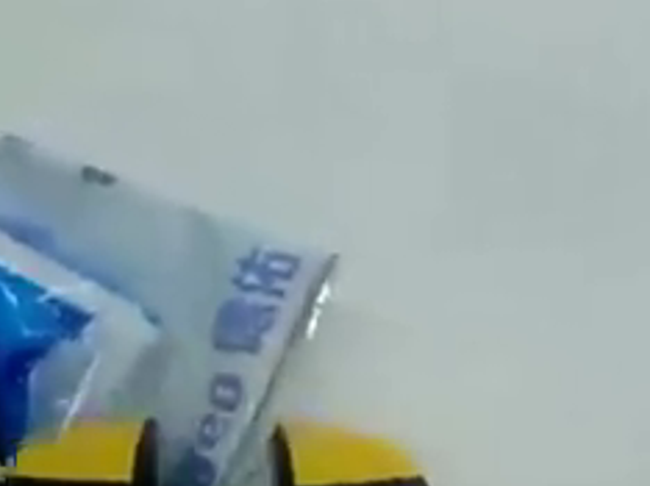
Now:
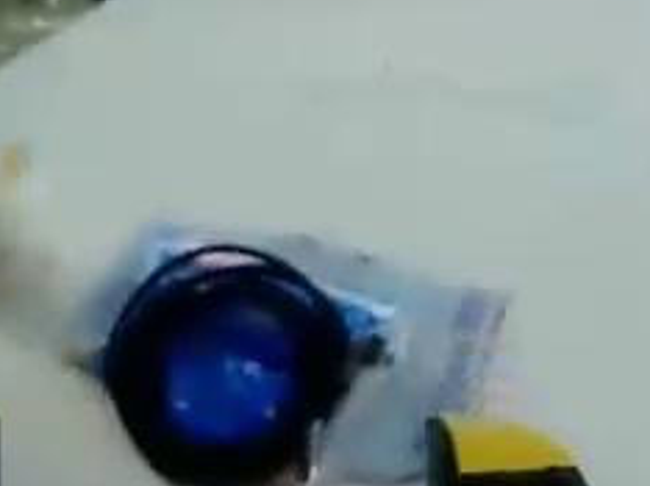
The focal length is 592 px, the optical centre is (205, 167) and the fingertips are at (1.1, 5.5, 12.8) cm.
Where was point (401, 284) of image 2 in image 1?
[165, 233]
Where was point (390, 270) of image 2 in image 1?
[146, 203]
